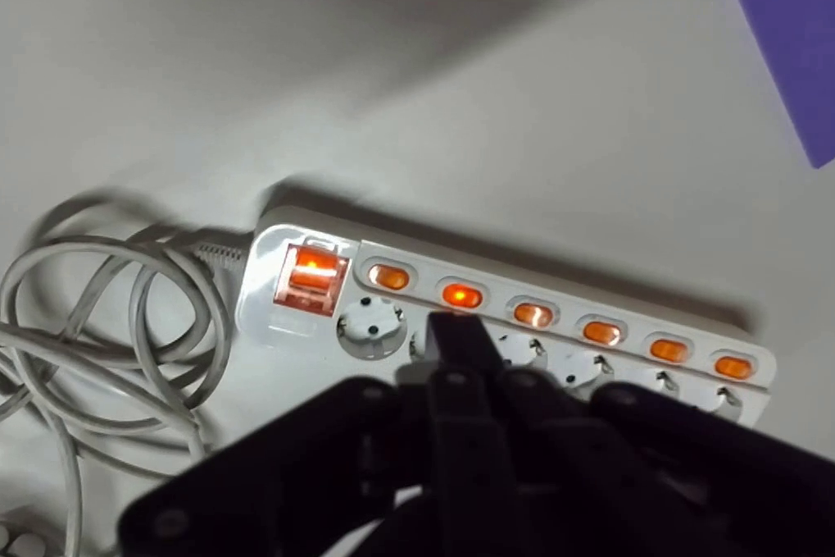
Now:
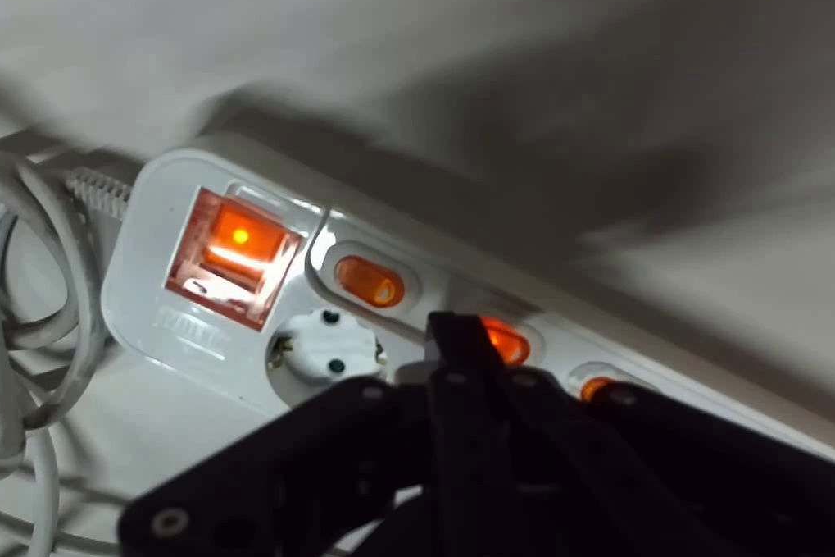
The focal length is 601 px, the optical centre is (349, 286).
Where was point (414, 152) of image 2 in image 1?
[395, 197]
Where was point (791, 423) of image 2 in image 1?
[627, 308]
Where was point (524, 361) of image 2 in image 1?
[479, 305]
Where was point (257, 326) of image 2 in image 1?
[329, 314]
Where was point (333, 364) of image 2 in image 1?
[371, 329]
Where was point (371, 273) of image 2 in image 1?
[389, 271]
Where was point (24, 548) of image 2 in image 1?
hidden
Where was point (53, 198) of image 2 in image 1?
[191, 264]
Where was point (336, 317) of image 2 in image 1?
[368, 301]
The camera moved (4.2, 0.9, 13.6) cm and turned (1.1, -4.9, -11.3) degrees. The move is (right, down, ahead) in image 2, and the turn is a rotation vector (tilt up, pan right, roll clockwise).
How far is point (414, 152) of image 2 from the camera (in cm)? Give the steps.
Match in image 1: (395, 197)
Lens distortion: small
Without the rotation = (395, 197) rotated by (-1.1, 4.9, 11.3) degrees = (462, 224)
Shift in y = 224 − 152 = 72 px
Pixels from centre = 224 − 286 = -62 px
Depth = (focal length × move down − pixels from centre × move ahead) / shift = (601 × 0.9 − (-62) × 13.6) / 72 = (540.9 − (-843.2)) / 72 = 1384.1 / 72 = 19.2 cm
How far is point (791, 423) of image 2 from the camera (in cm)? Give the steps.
Match in image 1: (627, 308)
Lens distortion: small
Without the rotation = (627, 308) rotated by (-1.1, 4.9, 11.3) degrees = (681, 383)
Shift in x = 681 − 791 = -110 px
Pixels from centre = 681 − 349 = 332 px
Depth = (focal length × move right − pixels from centre × move ahead) / shift = (601 × 4.2 − 332 × 13.6) / (-110) = (2524.2 − 4515.2) / (-110) = -1991 / (-110) = 18.1 cm
